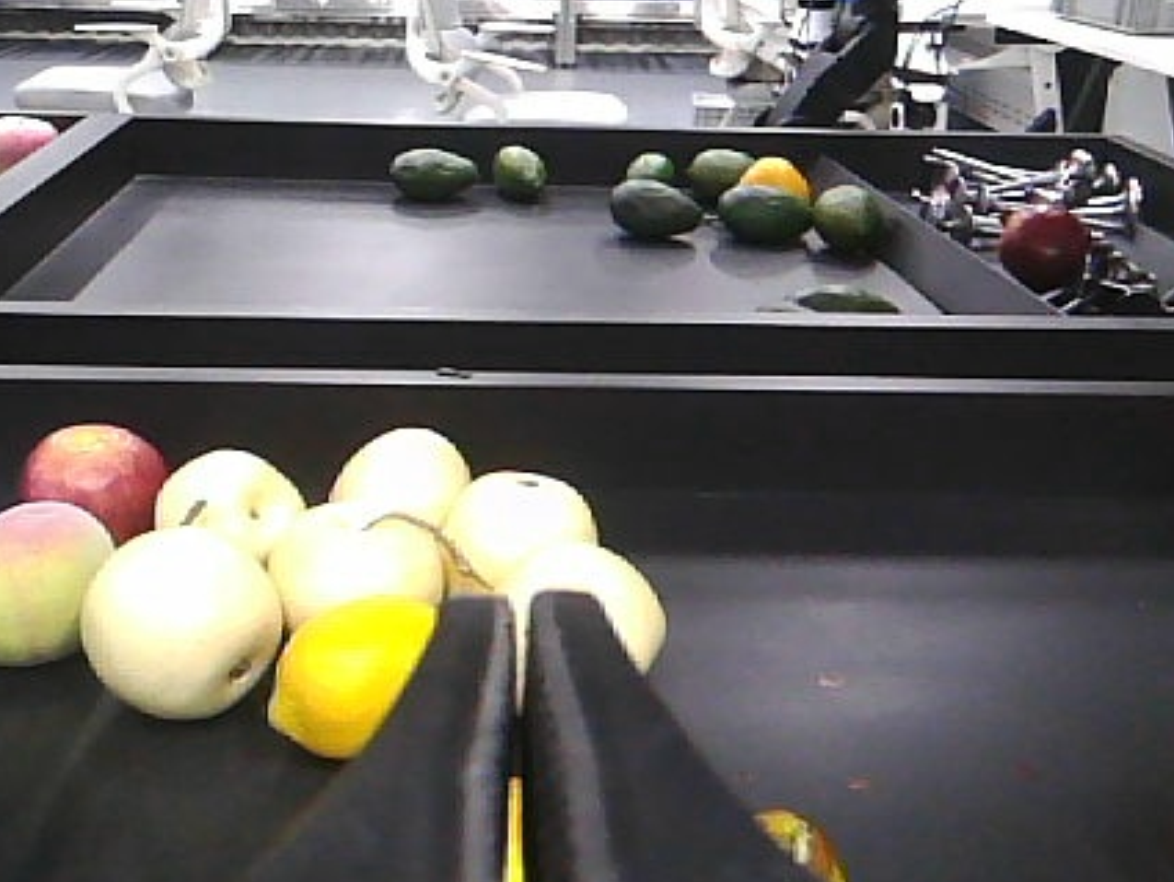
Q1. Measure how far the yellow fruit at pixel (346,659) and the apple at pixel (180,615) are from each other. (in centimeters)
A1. 7.7 cm

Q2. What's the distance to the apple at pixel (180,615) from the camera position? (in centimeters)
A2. 58.3 cm

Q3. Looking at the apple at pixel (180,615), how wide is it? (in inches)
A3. 3.1 in

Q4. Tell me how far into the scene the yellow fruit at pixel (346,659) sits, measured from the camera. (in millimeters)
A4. 563 mm

